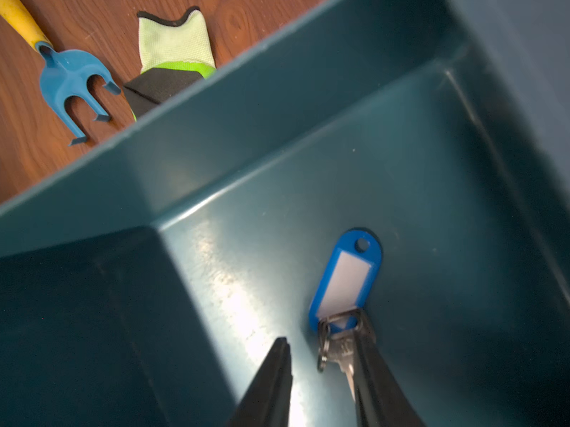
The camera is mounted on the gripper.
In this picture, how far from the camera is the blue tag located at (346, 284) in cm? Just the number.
10.8
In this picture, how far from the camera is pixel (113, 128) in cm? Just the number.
28.8
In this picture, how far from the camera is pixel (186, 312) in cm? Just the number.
12.8
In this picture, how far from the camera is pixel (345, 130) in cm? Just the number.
11.0
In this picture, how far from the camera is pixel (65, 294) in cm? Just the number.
11.5
